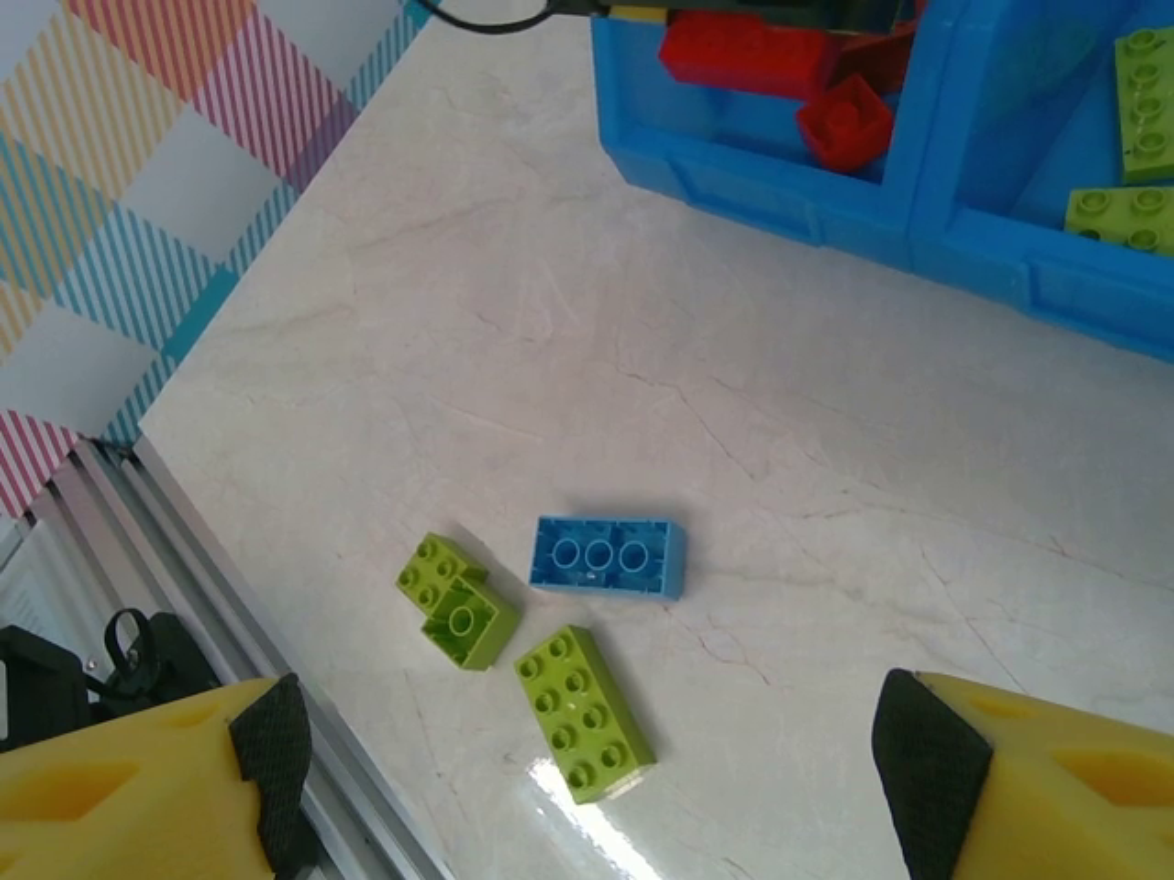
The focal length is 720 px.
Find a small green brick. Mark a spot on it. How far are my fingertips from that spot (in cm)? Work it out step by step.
Where the fingertips would meet: at (589, 714), depth ≈ 9.3 cm
Small green brick: at (470, 624), depth ≈ 33.7 cm
Forward = object depth − fingertip depth = 33.7 − 9.3 = 24.4 cm
Right of the fingertips ≈ -5.2 cm
Down from the fingertips ≈ 5.0 cm
Distance = √(forward² + right² + down²) = √(24.4² + (-5.2)² + 5.0²) = 25.4 cm
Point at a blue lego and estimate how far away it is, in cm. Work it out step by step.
Location: (600, 558)
Opposite edges: (536, 549), (682, 562)
Apparent size = √((682 − 536)² + (562 − 549)²) = 147 px
Real size ≈ 6.6 cm
Distance from the camera = focal length × real size / apparent size = 720 × 6.6 / 147 = 32.3 cm
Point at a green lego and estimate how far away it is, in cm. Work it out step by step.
Location: (600, 750)
Opposite edges: (544, 644), (619, 787)
Apparent size = √((619 − 544)² + (787 − 644)²) = 161 px
Real size ≈ 6.3 cm
Distance from the camera = focal length × real size / apparent size = 720 × 6.3 / 161 = 28.2 cm
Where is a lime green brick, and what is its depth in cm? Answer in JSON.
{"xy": [1134, 219], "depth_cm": 25.4}
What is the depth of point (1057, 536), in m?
0.252
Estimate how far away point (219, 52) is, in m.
0.514
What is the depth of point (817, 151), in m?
0.324
